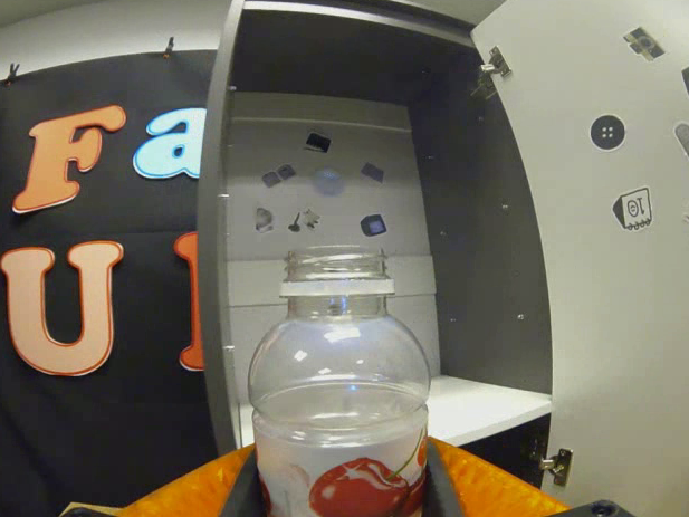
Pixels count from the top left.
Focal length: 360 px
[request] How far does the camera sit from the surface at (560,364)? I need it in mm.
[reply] 326mm
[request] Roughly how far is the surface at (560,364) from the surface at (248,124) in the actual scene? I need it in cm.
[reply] 63.6cm
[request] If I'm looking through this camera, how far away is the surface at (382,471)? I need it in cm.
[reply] 8.8cm
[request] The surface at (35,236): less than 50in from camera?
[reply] Yes
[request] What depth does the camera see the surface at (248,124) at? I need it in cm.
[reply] 59.0cm
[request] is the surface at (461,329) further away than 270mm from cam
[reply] Yes
